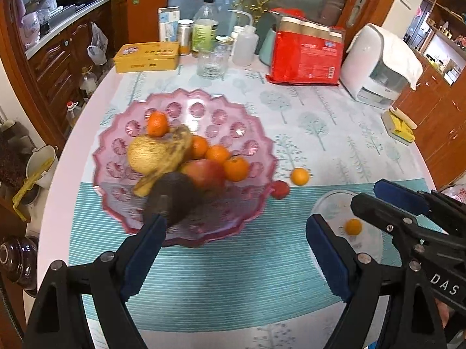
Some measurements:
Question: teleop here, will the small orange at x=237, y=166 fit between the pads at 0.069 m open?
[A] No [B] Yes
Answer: B

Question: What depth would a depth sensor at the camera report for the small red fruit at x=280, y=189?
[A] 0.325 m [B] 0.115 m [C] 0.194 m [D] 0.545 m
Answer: A

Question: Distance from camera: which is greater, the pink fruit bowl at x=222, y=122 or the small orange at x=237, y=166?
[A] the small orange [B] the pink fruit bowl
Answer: B

